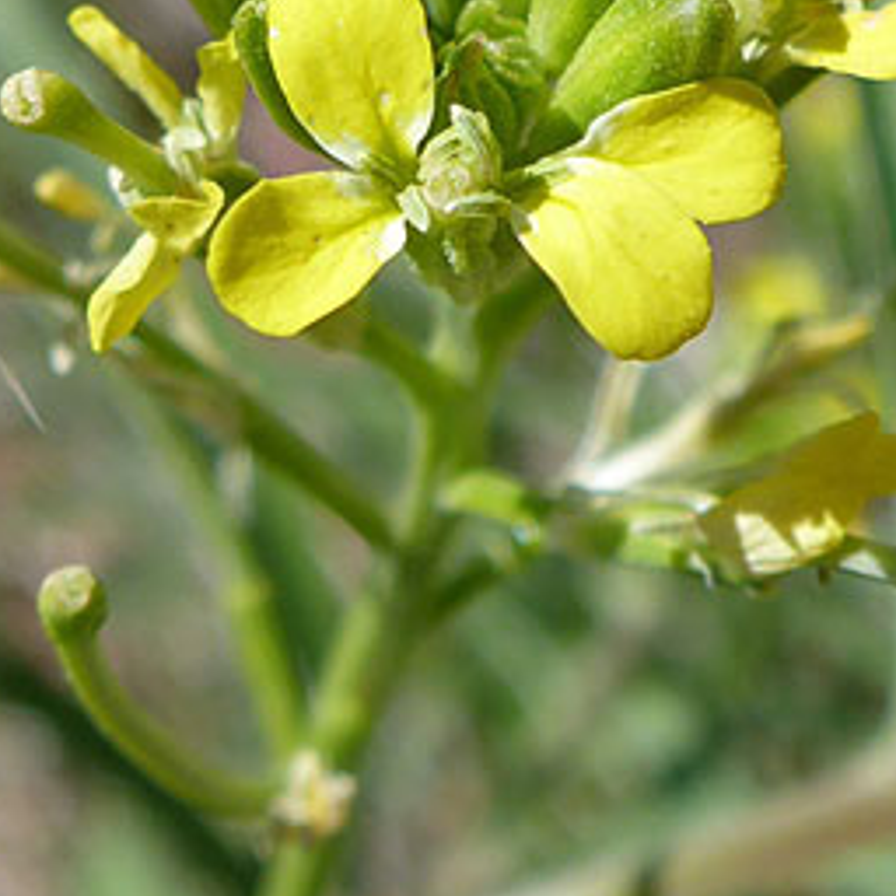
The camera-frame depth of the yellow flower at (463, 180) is 6.6 cm.
